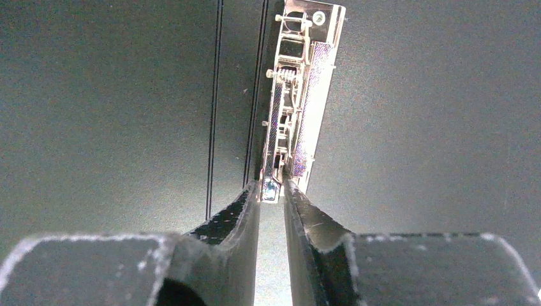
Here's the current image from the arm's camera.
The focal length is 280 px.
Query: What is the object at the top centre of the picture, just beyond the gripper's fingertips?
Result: A metal mechanism, like a binder lever clip
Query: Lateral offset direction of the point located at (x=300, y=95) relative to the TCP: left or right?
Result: right
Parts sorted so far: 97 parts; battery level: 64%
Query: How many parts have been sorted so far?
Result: 97 parts
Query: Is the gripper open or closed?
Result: The gripper is nearly closed, with only a narrow gap between its fingertips.
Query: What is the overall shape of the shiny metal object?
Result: Long and narrow
